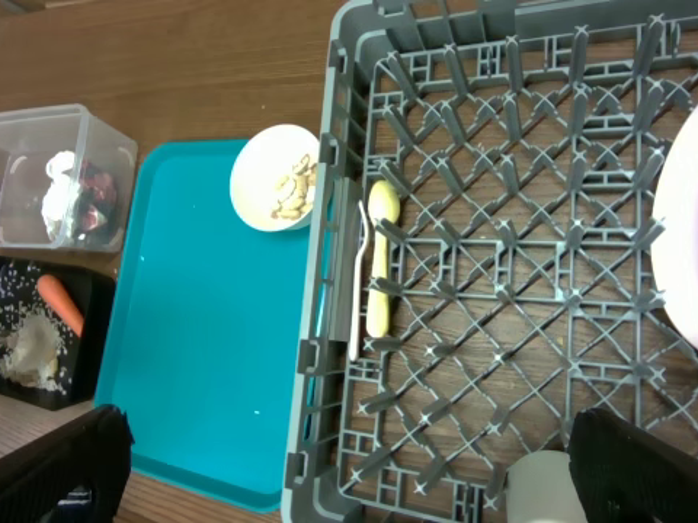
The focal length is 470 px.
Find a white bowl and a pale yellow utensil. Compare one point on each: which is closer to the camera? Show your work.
White bowl: at (284, 143), depth ≈ 53.6 cm
Pale yellow utensil: at (384, 205), depth ≈ 46.6 cm
Depths: 46.6 < 53.6
Closer: pale yellow utensil
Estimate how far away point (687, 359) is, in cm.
36.7
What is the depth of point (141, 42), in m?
0.71
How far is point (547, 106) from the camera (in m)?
0.44
